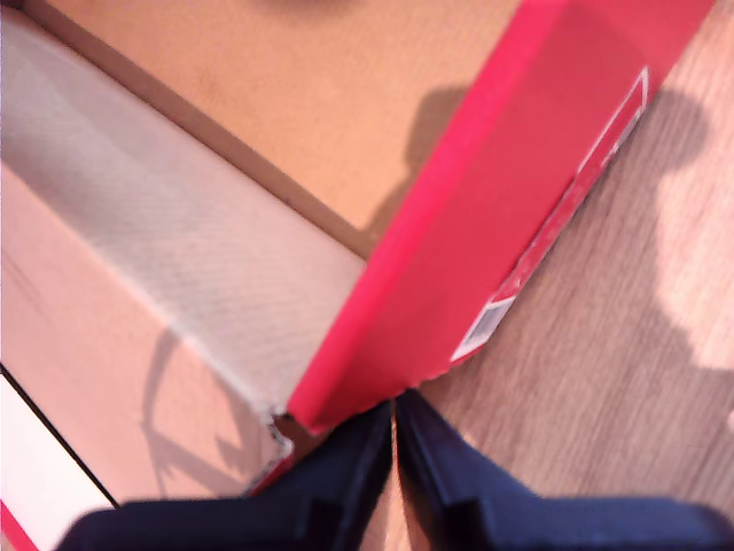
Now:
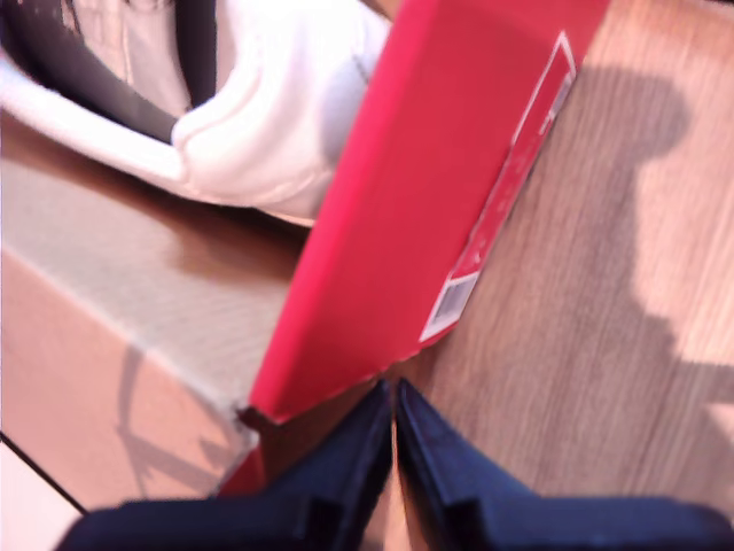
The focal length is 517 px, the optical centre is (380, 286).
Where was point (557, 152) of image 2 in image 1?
[636, 158]
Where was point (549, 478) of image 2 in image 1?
[593, 489]
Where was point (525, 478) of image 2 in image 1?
[568, 487]
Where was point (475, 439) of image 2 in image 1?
[518, 443]
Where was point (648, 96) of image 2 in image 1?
out of view
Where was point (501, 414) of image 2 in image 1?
[549, 421]
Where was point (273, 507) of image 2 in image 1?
on the gripper
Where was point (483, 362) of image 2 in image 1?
[535, 366]
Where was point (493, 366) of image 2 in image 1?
[545, 371]
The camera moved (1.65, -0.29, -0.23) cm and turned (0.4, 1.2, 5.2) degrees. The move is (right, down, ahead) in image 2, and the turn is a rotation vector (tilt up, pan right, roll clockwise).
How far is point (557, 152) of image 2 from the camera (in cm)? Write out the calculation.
In image 1: (636, 158)
Lens distortion: small
With the camera's turn undone = (636, 158) rotated by (-0.4, -1.2, -5.2) degrees = (610, 141)
Disparity in x = 610 - 557 = 53 px
Pixels from centre = 610 - 380 = 230 px
Depth = (focal length * move right - pixels from centre * move ahead) / disparity = (517 * 1.65 - 230 * (-0.23)) / 53 = (853.05 - (-52.9)) / 53 = 905.95 / 53 = 17.1 cm
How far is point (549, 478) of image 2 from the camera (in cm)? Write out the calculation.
In image 1: (593, 489)
Lens distortion: small
With the camera's turn undone = (593, 489) rotated by (-0.4, -1.2, -5.2) degrees = (598, 472)
Disparity in x = 598 - 549 = 49 px
Pixels from centre = 598 - 380 = 218 px
Depth = (focal length * move right - pixels from centre * move ahead) / disparity = (517 * 1.65 - 218 * (-0.23)) / 49 = (853.05 - (-50.14)) / 49 = 903.19 / 49 = 18.4 cm
